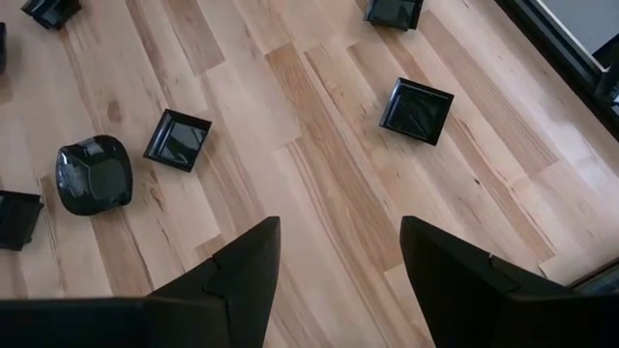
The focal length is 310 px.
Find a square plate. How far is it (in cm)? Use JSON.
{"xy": [397, 14], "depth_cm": 36.9}
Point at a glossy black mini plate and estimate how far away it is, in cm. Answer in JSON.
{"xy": [181, 131], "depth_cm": 35.7}
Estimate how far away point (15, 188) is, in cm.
37.4
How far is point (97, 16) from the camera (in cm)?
42.9
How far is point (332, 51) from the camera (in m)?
0.379
